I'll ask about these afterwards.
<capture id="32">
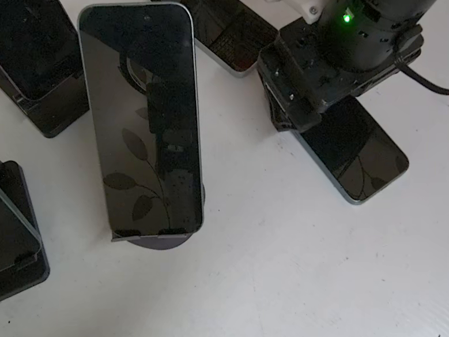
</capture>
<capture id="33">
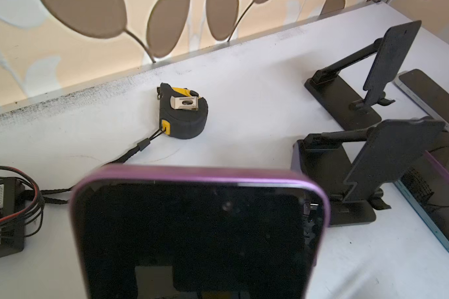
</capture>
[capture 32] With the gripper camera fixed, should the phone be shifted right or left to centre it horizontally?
Right

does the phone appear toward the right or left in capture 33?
Right

